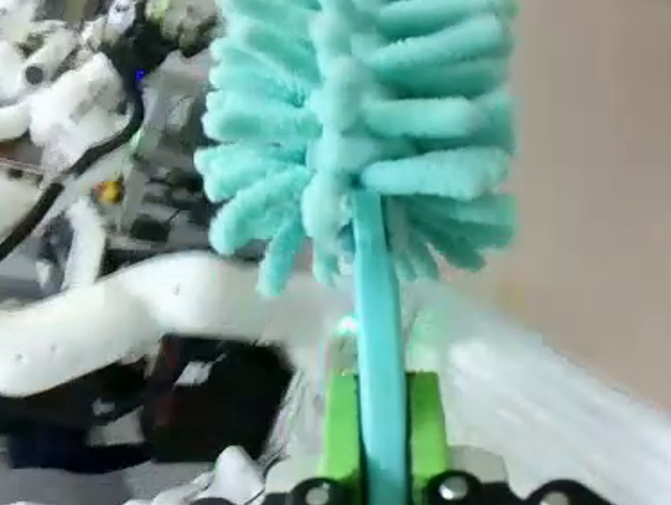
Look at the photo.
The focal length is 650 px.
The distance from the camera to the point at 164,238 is 251.4 cm.
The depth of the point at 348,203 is 13.2 cm.
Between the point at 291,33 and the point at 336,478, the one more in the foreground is the point at 336,478.
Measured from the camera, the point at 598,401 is 73.8 cm away.
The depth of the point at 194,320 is 83.7 cm.
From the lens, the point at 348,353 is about 103.8 cm away.
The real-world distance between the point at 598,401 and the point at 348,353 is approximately 42.6 cm.
